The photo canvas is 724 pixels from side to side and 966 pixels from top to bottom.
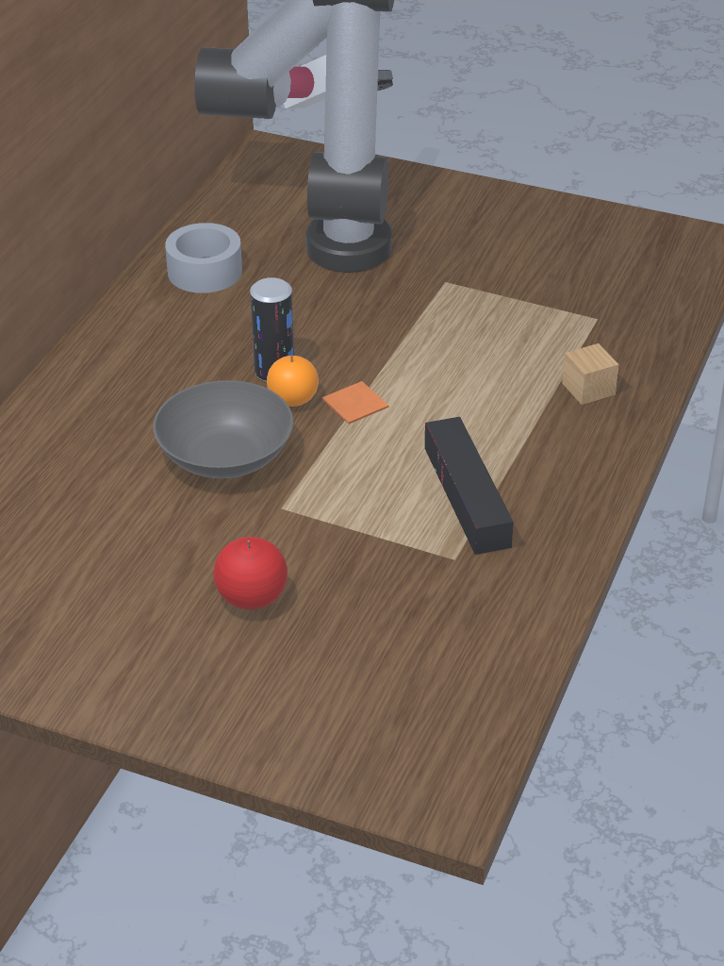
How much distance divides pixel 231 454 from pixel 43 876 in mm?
932

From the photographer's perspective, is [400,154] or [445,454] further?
[400,154]

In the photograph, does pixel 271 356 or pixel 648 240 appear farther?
pixel 648 240

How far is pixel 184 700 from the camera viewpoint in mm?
1889

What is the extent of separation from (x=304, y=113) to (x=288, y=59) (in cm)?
226.5

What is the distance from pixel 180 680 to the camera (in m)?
1.911

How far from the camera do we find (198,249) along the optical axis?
2530 mm

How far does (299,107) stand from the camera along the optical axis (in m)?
2.637

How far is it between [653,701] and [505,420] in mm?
994

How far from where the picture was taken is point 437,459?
2151 millimetres

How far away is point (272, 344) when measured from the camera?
2.268 m

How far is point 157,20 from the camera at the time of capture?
2.431m

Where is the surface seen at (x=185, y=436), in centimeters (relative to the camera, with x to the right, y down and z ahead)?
(-22.0, -5.8, 221.0)

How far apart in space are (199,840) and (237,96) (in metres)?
1.178

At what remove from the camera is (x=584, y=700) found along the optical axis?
121.02 inches

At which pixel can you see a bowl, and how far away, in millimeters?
[223, 427], 2232 millimeters

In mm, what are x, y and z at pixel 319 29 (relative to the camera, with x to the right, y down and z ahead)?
(-58, -610, 2386)

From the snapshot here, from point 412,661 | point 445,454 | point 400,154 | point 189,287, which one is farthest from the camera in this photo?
point 400,154
